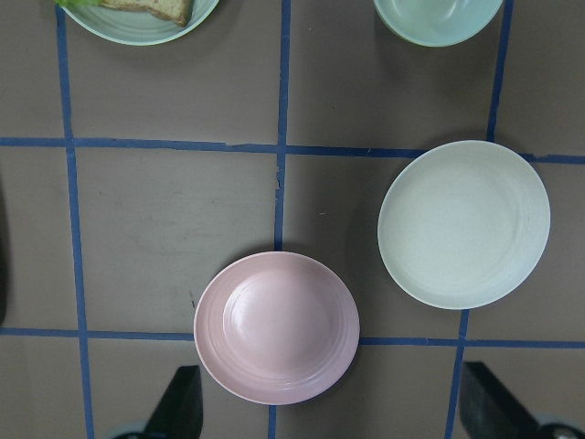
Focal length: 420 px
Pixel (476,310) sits 54 cm from the camera.
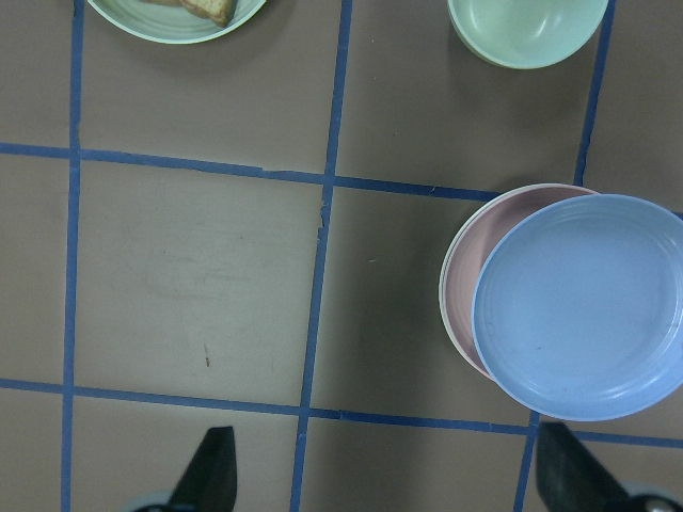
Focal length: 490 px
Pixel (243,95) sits 47 cm from the camera.
